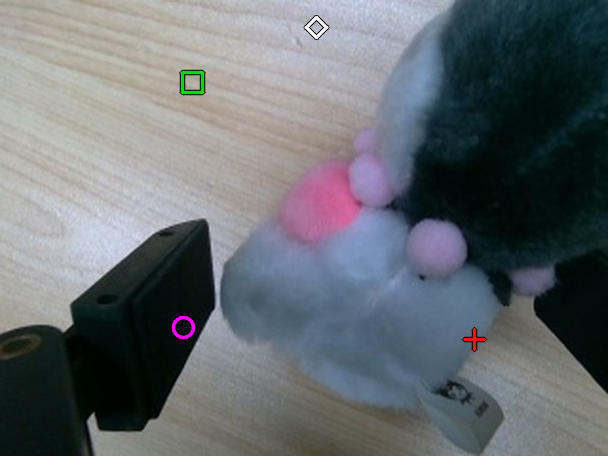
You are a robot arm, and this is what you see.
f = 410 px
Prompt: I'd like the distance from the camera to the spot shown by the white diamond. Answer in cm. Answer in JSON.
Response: {"estimate_cm": 12.0}

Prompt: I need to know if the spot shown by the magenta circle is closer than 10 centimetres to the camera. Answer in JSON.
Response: {"estimate": true}

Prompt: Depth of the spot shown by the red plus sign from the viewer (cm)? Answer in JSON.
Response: {"estimate_cm": 8.1}

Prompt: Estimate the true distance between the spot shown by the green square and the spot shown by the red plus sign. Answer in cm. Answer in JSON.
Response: {"estimate_cm": 10.5}

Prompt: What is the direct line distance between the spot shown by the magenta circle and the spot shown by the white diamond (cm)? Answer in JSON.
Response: {"estimate_cm": 9.0}

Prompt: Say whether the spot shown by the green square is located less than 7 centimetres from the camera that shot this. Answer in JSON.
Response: {"estimate": false}

